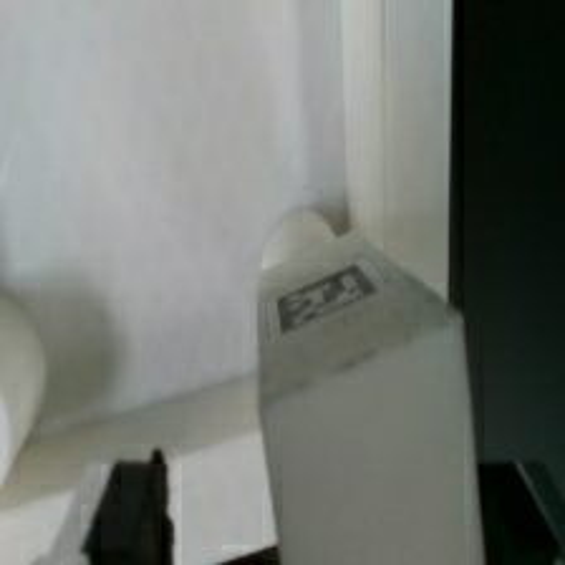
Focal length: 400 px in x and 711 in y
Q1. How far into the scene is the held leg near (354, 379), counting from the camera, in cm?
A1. The distance between the lens and the held leg near (354, 379) is 6.9 centimeters.

